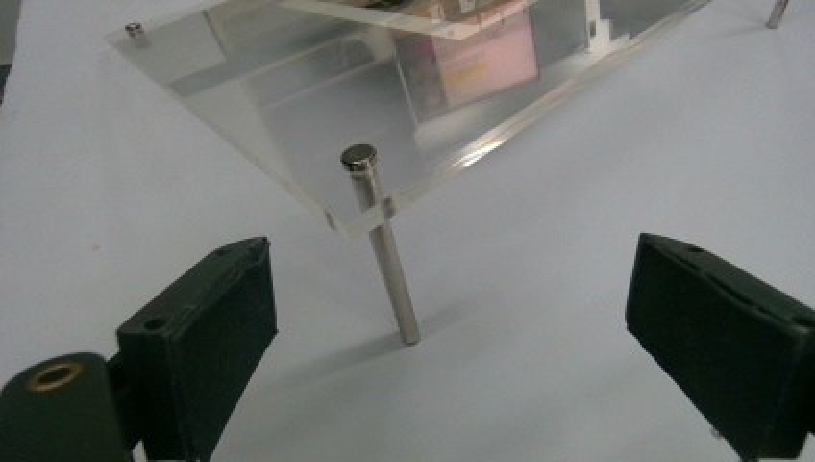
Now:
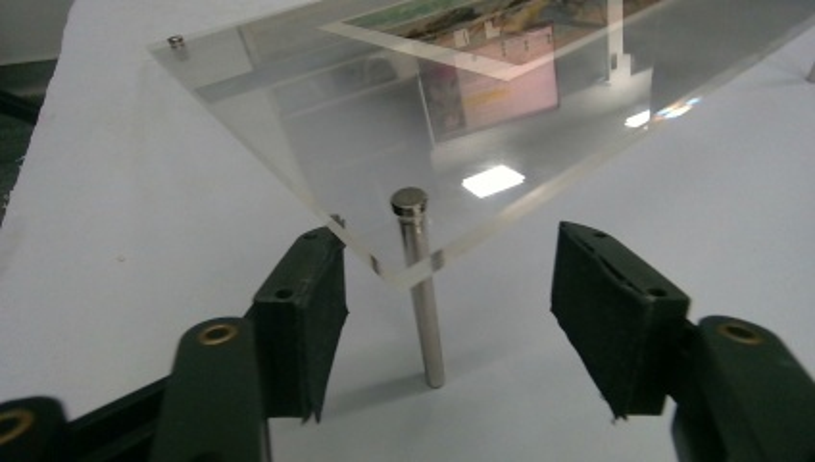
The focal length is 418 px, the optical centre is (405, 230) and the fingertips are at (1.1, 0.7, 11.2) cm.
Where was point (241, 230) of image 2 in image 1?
[216, 212]
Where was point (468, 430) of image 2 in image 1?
[444, 381]
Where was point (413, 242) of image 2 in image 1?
[368, 195]
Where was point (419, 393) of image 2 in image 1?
[394, 351]
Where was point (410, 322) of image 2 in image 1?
[378, 279]
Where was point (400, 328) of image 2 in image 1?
[372, 290]
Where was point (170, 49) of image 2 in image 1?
[128, 37]
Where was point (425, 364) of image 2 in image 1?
[398, 321]
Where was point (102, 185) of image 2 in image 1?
[72, 178]
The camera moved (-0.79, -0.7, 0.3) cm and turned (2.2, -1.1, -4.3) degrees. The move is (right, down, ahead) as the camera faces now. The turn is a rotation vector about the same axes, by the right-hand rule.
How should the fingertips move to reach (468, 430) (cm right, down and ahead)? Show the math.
In image 1: (444, 381)
Lens distortion: small
With the camera's turn undone = (444, 381) rotated by (-2.2, 1.1, 4.3) degrees = (441, 403)
Disparity in x = 441 - 468 = -27 px
Pixels from centre = 441 - 405 = 36 px
Depth = (focal length * move right - pixels from centre * move ahead) / disparity = (418 * (-0.79) - 36 * 0.3) / (-27) = (-330.22 - 10.8) / (-27) = -341.02 / (-27) = 12.6 cm
Right of the camera = (x - centre x) * depth / focal length = (468 - 405) * 12.6 / 418 = 1.9 cm
Down from the camera = (y - centre y) * depth / focal length = (430 - 230) * 12.6 / 418 = 6.0 cm
Offset = (right, down, depth) - fingertips = (1.9, 6.0, 12.6) - (1.1, 0.7, 11.2) = (0.8, 5.3, 1.4) cm
Between the fingers? no
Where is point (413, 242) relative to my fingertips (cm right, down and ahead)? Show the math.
In image 1: (368, 195)
Lens distortion: small
With the camera's turn undone = (368, 195) rotated by (-2.2, 1.1, 4.3) degrees = (378, 209)
Disparity in x = 378 - 413 = -35 px
Pixels from centre = 378 - 405 = -27 px
Depth = (focal length * move right - pixels from centre * move ahead) / disparity = (418 * (-0.79) - (-27) * 0.3) / (-35) = (-330.22 - (-8.1)) / (-35) = -322.12 / (-35) = 9.2 cm
Right of the camera = (x - centre x) * depth / focal length = (413 - 405) * 9.2 / 418 = 0.2 cm
Down from the camera = (y - centre y) * depth / focal length = (242 - 230) * 9.2 / 418 = 0.3 cm
Offset = (right, down, depth) - fingertips = (0.2, 0.3, 9.2) - (1.1, 0.7, 11.2) = (-0.9, -0.4, -2.0) cm
Between the fingers? maybe
